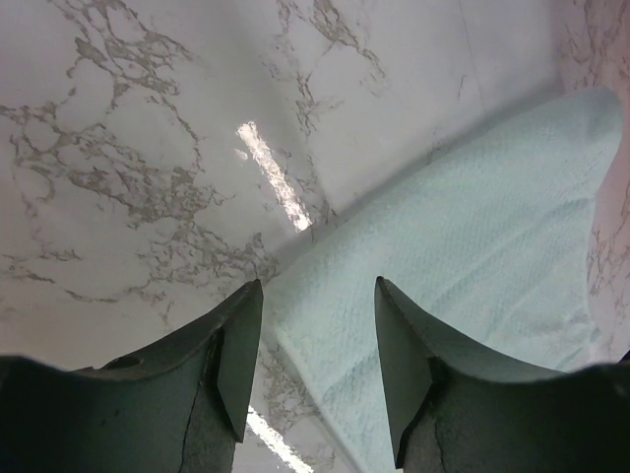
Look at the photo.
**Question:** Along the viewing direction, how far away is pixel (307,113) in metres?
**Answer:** 0.165 m

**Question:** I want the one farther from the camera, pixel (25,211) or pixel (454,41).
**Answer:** pixel (454,41)

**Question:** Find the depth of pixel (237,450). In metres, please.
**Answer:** 0.105 m

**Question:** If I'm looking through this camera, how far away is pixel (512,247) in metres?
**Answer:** 0.249 m

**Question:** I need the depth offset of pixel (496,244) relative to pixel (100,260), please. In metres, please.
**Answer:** 0.098 m

